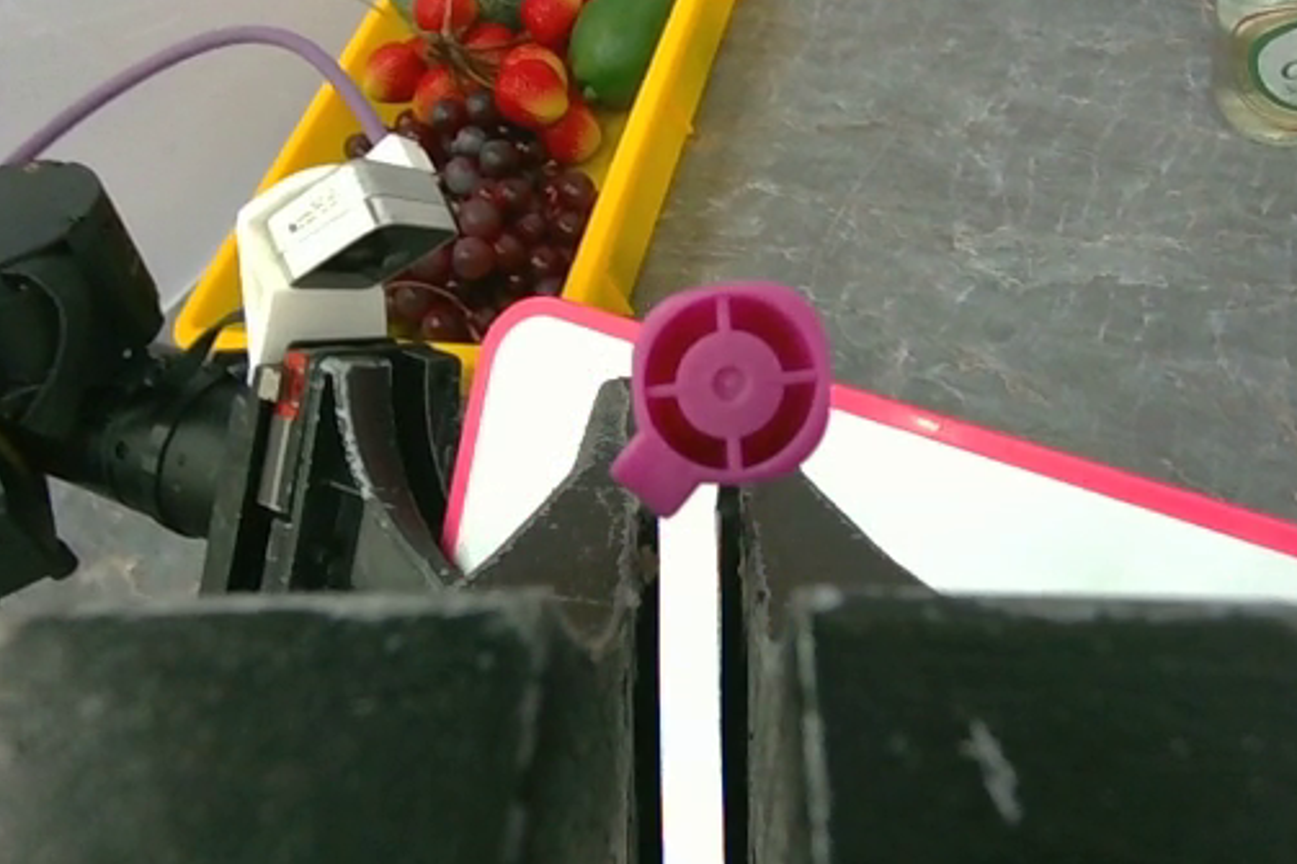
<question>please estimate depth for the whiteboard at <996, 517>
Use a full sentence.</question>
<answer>The whiteboard at <996, 517> is at a depth of 229mm.</answer>
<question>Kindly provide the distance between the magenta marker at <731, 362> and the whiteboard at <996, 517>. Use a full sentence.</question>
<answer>The segment joining the magenta marker at <731, 362> and the whiteboard at <996, 517> has a length of 161mm.</answer>
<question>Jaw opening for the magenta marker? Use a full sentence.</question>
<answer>For the magenta marker, the width is 17mm.</answer>
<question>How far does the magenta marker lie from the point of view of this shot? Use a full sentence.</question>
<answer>The magenta marker has a depth from the camera of 88mm.</answer>
